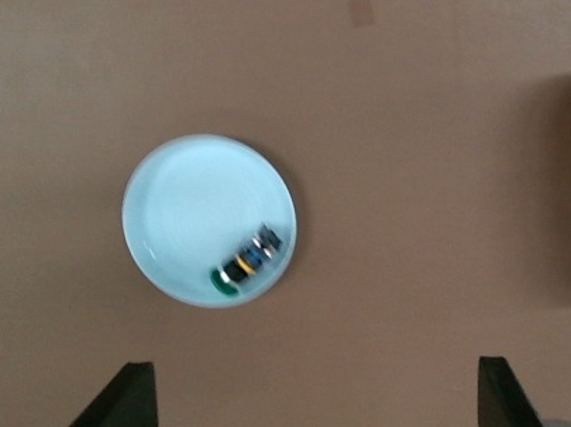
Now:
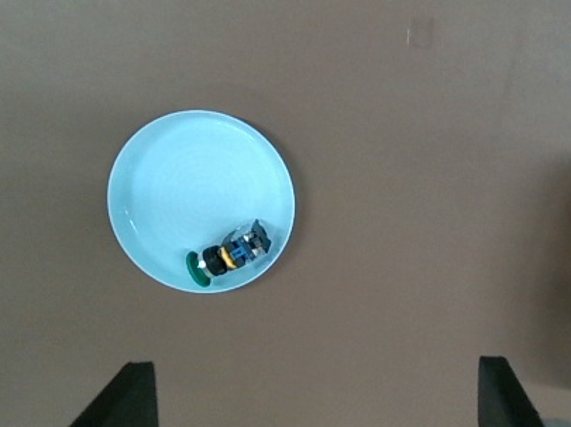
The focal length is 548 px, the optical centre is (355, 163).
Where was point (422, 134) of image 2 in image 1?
[390, 103]
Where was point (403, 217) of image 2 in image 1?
[396, 185]
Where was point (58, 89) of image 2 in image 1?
[57, 155]
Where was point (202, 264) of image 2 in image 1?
[225, 277]
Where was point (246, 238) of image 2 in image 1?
[256, 243]
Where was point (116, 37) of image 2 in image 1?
[93, 95]
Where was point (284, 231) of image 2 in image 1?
[290, 228]
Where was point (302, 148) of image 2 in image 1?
[285, 147]
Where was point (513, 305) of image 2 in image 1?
[523, 238]
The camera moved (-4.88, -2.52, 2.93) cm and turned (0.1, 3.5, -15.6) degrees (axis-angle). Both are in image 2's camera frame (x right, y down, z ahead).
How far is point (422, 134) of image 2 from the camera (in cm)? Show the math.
In image 1: (390, 103)
Lens distortion: small
With the camera's turn undone = (390, 103) rotated by (-0.1, -3.5, 15.6) degrees = (372, 111)
Disparity in x = 372 − 422 = -50 px
Pixels from centre = 372 − 355 = 17 px
Depth = (focal length × move right − pixels from centre × move ahead) / disparity = (548 × (-4.88) − 17 × 2.93) / (-50) = (-2674.24 − 49.81) / (-50) = -2724.05 / (-50) = 54.5 cm
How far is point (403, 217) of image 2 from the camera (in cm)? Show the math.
In image 1: (396, 185)
Lens distortion: small
With the camera's turn undone = (396, 185) rotated by (-0.1, -3.5, 15.6) degrees = (355, 192)
Disparity in x = 355 − 403 = -48 px
Pixels from centre = 355 − 355 = 0 px
Depth = (focal length × move right − pixels from centre × move ahead) / disparity = (548 × (-4.88) − 0 × 2.93) / (-48) = (-2674.24 − 0) / (-48) = -2674.24 / (-48) = 55.7 cm
